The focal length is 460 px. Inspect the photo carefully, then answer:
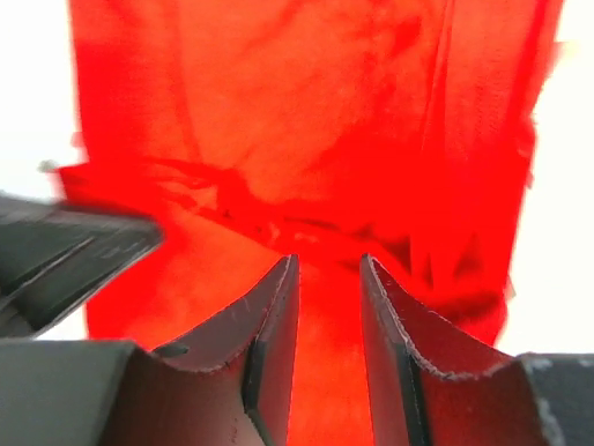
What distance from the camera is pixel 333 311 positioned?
234 mm

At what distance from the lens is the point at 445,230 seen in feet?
0.68

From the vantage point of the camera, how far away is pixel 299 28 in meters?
0.21

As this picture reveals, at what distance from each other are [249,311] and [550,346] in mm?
179

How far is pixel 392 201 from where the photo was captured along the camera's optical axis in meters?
0.21

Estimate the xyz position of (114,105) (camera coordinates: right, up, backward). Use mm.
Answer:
(-100, 64, -255)

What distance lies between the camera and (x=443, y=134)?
7.65 inches

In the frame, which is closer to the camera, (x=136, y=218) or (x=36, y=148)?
(x=136, y=218)

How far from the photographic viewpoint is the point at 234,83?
229mm

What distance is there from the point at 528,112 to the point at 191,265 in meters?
0.19

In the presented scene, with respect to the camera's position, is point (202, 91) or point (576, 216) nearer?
point (576, 216)

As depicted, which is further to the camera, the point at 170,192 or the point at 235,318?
the point at 170,192

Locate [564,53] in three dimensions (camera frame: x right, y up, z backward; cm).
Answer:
(11.3, 7.2, -18.1)

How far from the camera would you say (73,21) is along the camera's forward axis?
25.4cm

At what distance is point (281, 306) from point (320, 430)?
0.593 feet

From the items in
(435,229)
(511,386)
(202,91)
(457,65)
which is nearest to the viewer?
(511,386)

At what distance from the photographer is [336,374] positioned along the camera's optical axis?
24.2 centimetres

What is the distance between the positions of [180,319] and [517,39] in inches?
8.99

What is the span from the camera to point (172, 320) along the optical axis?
0.28m

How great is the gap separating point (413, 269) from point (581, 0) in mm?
135

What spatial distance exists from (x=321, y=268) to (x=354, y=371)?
5.7cm

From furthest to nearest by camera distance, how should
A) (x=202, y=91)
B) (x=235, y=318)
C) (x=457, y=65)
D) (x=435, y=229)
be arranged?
(x=202, y=91)
(x=435, y=229)
(x=457, y=65)
(x=235, y=318)

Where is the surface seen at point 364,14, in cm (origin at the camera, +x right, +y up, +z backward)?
(3.0, 9.3, -19.9)
